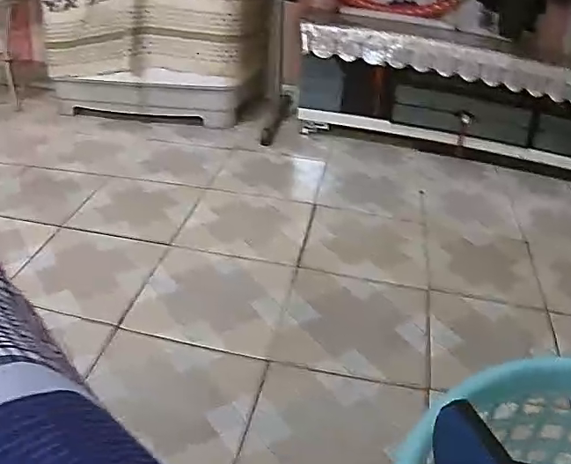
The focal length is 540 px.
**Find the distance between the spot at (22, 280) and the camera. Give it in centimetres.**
109.8

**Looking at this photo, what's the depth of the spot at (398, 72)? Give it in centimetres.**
177.7

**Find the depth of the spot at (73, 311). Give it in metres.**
1.033

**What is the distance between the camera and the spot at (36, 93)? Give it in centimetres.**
219.8

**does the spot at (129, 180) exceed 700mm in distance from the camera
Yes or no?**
Yes

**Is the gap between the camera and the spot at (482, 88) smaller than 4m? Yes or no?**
Yes

